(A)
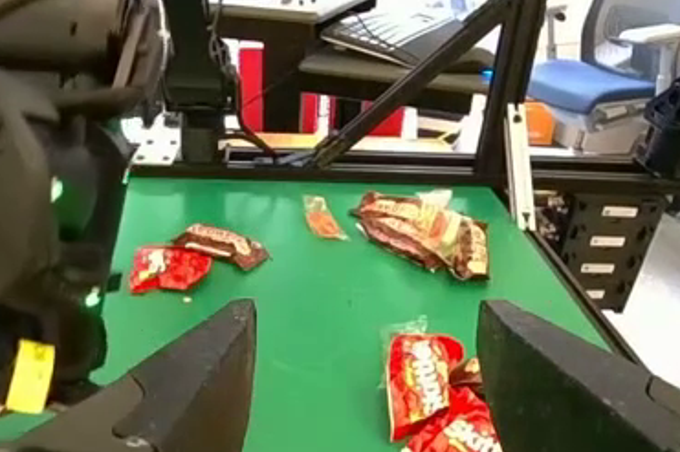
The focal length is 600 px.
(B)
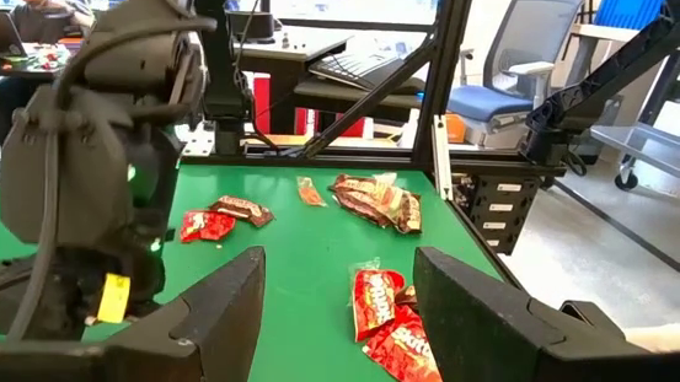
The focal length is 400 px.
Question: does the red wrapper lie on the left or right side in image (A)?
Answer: left

